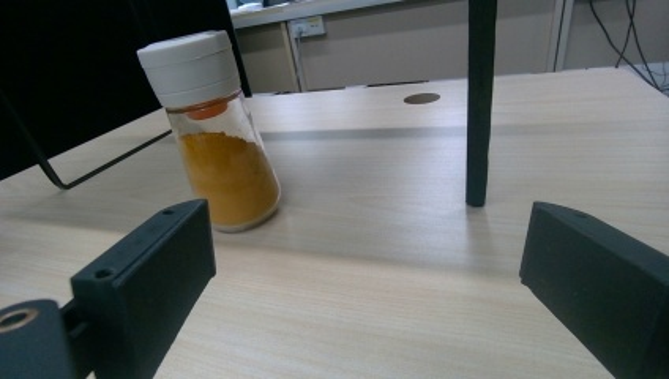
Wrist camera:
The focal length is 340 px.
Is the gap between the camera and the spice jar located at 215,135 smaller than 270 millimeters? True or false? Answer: True
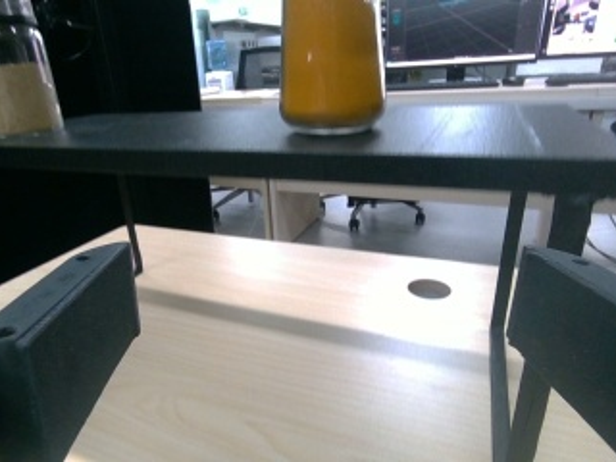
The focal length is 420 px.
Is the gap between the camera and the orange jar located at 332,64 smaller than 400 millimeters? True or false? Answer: True
